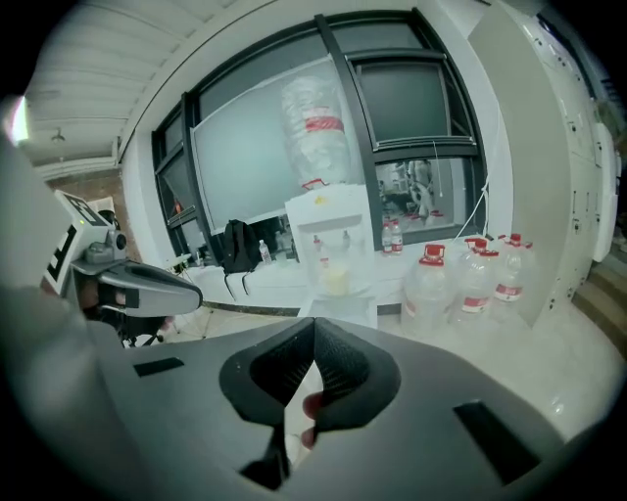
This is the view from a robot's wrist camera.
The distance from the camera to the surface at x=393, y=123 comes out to 80.3 cm.
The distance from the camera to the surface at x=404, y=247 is 101.6 cm.
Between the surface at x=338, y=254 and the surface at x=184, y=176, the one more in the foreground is the surface at x=338, y=254.
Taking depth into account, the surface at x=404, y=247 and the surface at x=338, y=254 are 71.0 cm apart.
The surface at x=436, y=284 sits 55.0 cm from the camera.
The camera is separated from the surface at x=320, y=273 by 64.1 cm.
